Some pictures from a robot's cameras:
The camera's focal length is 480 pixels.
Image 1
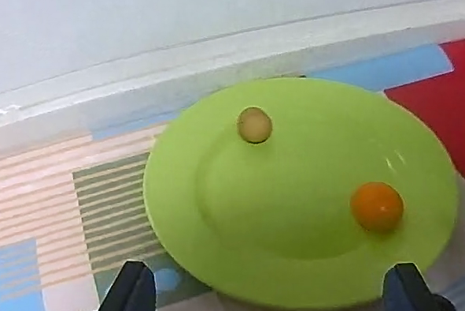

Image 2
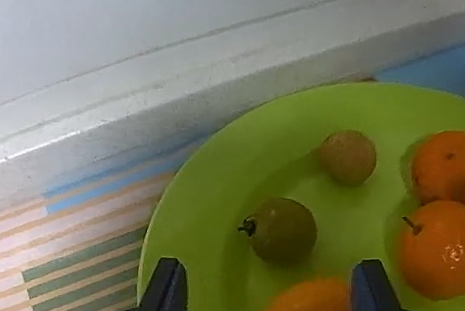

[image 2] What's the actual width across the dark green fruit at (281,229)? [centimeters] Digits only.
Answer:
2.8
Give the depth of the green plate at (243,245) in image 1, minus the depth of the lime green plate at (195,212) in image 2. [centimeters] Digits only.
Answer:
9.1
